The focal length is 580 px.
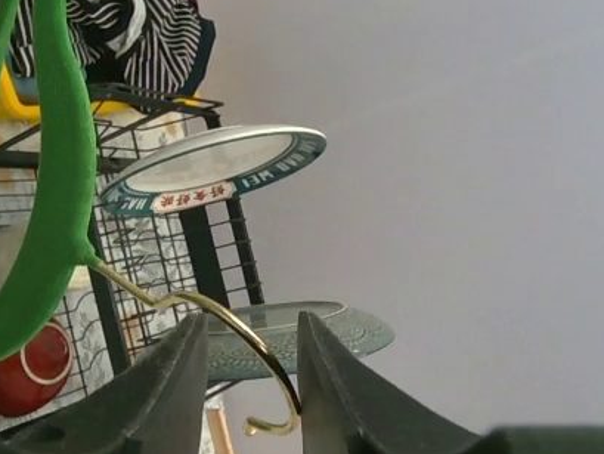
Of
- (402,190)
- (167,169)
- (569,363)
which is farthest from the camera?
(402,190)

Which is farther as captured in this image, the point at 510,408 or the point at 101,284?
the point at 510,408

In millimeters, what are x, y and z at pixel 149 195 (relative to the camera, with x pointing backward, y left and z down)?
(-491, 131, -27)

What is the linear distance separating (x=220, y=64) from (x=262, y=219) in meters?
0.29

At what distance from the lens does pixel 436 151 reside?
821mm

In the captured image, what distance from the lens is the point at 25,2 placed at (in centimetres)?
62.8

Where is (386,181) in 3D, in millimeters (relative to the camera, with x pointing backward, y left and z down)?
(-851, -120, -65)

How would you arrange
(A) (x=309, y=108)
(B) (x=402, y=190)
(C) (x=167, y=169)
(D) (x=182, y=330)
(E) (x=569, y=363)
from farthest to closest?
(A) (x=309, y=108)
(B) (x=402, y=190)
(E) (x=569, y=363)
(C) (x=167, y=169)
(D) (x=182, y=330)

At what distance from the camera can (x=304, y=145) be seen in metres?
0.51

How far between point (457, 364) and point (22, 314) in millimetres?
690

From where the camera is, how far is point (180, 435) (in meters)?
0.09

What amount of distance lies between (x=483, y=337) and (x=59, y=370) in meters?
0.52

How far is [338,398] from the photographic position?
86mm

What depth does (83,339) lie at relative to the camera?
67.9 cm

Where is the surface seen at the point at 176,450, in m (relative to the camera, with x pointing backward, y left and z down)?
(-0.086, 0.019, 0.034)

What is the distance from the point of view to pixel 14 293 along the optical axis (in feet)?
0.57

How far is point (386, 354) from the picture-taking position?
0.83 m

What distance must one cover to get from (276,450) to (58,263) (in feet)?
2.58

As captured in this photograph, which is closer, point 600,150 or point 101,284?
point 101,284

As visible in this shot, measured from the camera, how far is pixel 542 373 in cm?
73.3

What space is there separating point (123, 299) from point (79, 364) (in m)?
0.12

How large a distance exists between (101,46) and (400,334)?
0.55m

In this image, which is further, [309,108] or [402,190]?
[309,108]
